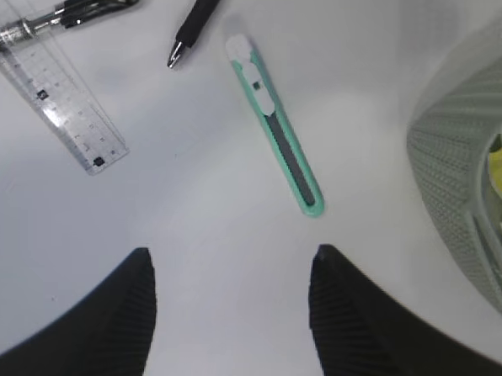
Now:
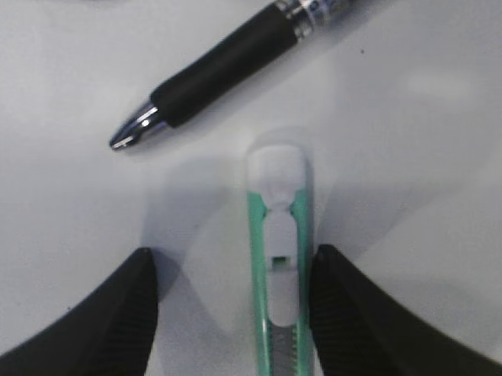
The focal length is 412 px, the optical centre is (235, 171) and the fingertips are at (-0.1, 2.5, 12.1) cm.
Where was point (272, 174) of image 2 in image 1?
[237, 48]
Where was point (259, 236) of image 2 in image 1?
[243, 78]
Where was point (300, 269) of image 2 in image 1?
[267, 86]
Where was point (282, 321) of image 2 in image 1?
[269, 112]
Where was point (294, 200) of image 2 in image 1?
[250, 56]
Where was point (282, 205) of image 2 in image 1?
[246, 60]
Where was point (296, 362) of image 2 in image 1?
[285, 135]
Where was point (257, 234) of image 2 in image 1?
[241, 78]
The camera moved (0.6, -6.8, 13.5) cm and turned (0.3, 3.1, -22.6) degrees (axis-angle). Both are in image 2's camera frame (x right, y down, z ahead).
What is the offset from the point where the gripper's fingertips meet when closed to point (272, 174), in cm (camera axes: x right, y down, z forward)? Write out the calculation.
Same point in image 1: (237, 48)
Lens distortion: small
Without the rotation = (237, 48) rotated by (-0.3, -3.1, 22.6) degrees = (262, 56)
Shift in y = 56 - 174 = -118 px
Pixels from centre = 56 - 171 = -115 px
Depth = (focal length * move down - pixels from centre * move ahead) / shift = (412 * (-6.8) - (-115) * 13.5) / (-118) = (-2801.6 - (-1552.5)) / (-118) = -1249.1 / (-118) = 10.6 cm
Right of the camera = (x - centre x) * depth / focal length = (272 - 235) * 10.6 / 412 = 1.0 cm
Down from the camera = (y - centre y) * depth / focal length = (174 - 171) * 10.6 / 412 = 0.1 cm
From the fingertips = (right, down, depth) - fingertips = (1.0, 0.1, 10.6) - (-0.1, 2.5, 12.1) = (1.1, -2.4, -1.5) cm
Between the fingers? no
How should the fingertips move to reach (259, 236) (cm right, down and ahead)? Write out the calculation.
Same point in image 1: (243, 78)
Lens distortion: small
Without the rotation = (243, 78) rotated by (-0.3, -3.1, 22.6) degrees = (256, 86)
Shift in y = 86 - 236 = -150 px
Pixels from centre = 86 - 171 = -85 px
Depth = (focal length * move down - pixels from centre * move ahead) / shift = (412 * (-6.8) - (-85) * 13.5) / (-150) = (-2801.6 - (-1147.5)) / (-150) = -1654.1 / (-150) = 11.0 cm
Right of the camera = (x - centre x) * depth / focal length = (259 - 235) * 11.0 / 412 = 0.6 cm
Down from the camera = (y - centre y) * depth / focal length = (236 - 171) * 11.0 / 412 = 1.7 cm
From the fingertips = (right, down, depth) - fingertips = (0.6, 1.7, 11.0) - (-0.1, 2.5, 12.1) = (0.7, -0.8, -1.1) cm
Between the fingers? maybe
